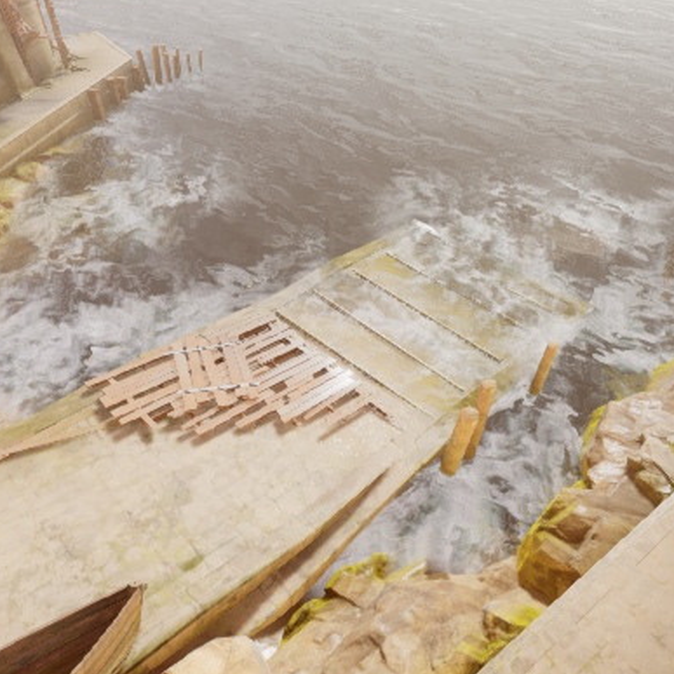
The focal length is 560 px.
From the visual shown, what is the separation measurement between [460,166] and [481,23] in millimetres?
25591

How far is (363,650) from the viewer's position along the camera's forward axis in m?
8.91

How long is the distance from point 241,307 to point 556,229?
39.6 feet

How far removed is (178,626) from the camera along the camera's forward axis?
8.99 metres

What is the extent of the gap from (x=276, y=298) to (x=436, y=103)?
2012 centimetres

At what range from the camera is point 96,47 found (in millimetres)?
30385

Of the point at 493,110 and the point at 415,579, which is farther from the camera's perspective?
the point at 493,110

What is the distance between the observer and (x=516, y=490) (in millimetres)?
13164

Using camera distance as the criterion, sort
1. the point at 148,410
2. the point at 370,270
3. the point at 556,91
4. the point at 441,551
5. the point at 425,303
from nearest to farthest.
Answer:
the point at 441,551, the point at 148,410, the point at 425,303, the point at 370,270, the point at 556,91

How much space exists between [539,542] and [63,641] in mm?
7965

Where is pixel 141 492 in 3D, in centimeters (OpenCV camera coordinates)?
(-376, 297, 1094)

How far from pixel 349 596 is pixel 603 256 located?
48.6 ft

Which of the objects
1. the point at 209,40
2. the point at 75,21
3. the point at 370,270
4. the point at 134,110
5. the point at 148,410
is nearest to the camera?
the point at 148,410

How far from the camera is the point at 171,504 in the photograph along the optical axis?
35.4 feet

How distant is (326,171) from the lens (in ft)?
82.1

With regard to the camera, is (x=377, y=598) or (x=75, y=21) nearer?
(x=377, y=598)

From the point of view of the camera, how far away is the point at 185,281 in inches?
742

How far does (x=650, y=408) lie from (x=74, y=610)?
1168cm

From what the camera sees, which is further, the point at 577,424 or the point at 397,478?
the point at 577,424

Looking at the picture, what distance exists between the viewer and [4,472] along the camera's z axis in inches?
431

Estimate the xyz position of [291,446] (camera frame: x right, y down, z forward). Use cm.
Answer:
(-99, 238, 1234)

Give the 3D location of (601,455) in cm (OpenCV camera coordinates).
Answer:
(548, 243, 1157)

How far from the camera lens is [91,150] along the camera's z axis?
25.7 meters
